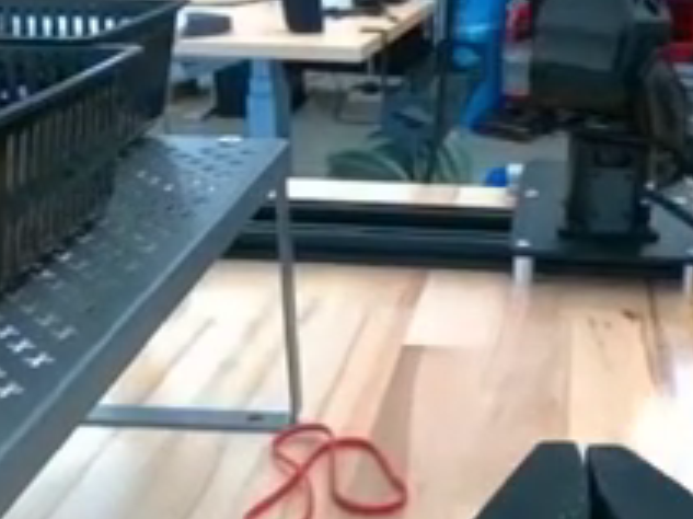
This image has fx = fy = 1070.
Q1. Quick one: depth of the surface at 671,248 in centimetres? Roughly is fine. Tell me briefly.
A1. The surface at 671,248 is at a depth of 65 centimeters.

Q2. What distance is the surface at 628,225 from the camera at in centimetres? Roughly is fine. Tell me briefly.
A2. Along the camera's viewing axis, the surface at 628,225 is 67 centimeters out.

Q3. Would you say the surface at 678,103 lies more than 110 centimeters from where the camera is? Yes or no?
A3. no

Q4. Estimate the true distance between the surface at 665,73 and the surface at 264,254. Answer in centimetres. Roughly is fine. Tell me briefly.
A4. The surface at 264,254 lies at a distance from the surface at 665,73 of about 28 centimeters.

Q5. Please tell me the depth of the surface at 116,310 as seen from the camera. Answer in centimetres. Roughly is fine. Tell me briefly.
A5. Measured from the camera, the surface at 116,310 is 30 centimeters away.

Q6. Can you tell if the surface at 412,343 is more than 20 centimeters away from the camera? Yes or no?
A6. yes

